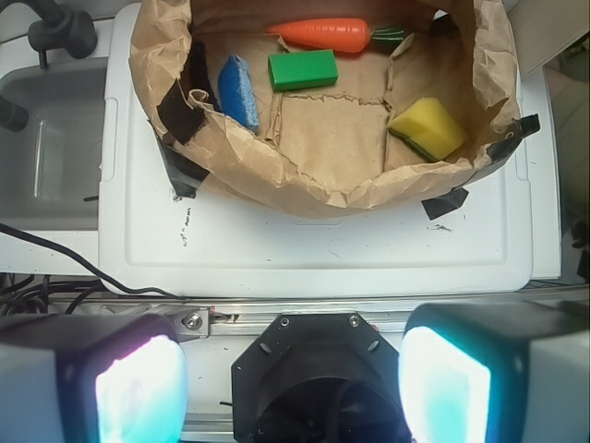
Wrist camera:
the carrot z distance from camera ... 0.27 m
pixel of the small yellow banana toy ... not in frame
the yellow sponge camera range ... 0.25 m
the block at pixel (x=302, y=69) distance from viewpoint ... 0.27 m
